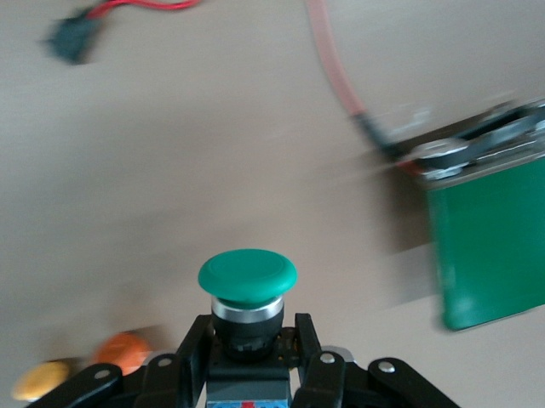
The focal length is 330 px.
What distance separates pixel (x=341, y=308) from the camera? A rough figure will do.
36 centimeters.
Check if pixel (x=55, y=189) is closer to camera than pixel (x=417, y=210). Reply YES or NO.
YES.
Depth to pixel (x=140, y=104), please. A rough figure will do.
25 centimeters.
